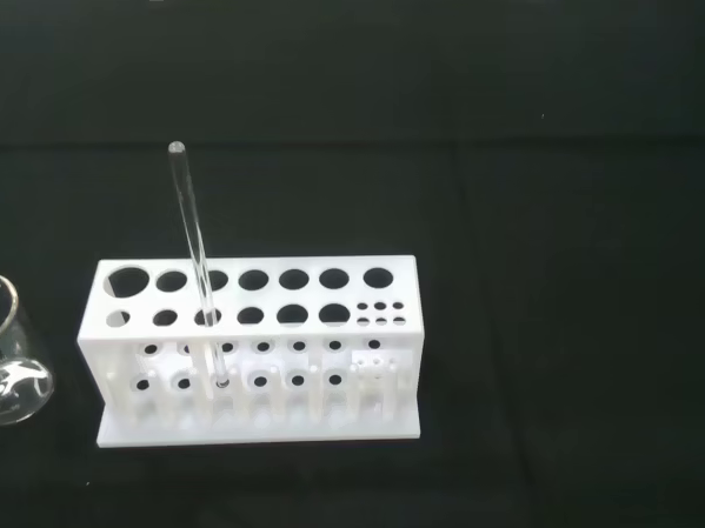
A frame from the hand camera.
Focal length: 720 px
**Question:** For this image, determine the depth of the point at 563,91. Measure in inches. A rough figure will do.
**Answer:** About 32 in.

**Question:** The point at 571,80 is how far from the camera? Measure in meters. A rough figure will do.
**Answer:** The depth is 0.83 m.

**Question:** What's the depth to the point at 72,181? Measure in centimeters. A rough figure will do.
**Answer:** Its depth is about 70 cm.

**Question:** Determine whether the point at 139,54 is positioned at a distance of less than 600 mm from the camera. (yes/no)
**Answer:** no

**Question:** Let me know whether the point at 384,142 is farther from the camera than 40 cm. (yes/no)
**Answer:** yes

